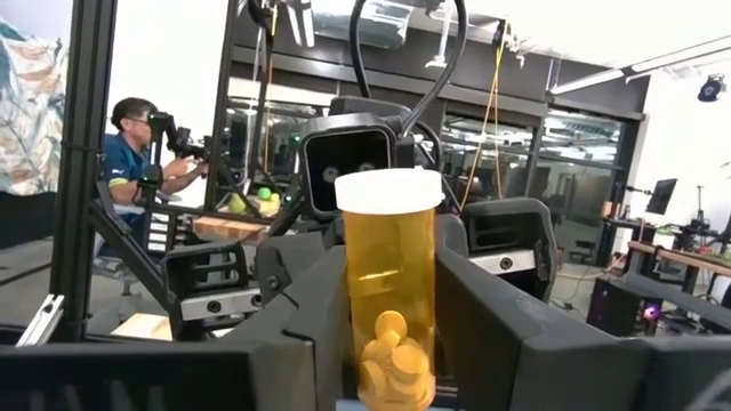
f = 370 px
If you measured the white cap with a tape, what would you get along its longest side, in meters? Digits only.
0.025
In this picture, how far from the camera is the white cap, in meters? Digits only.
0.087
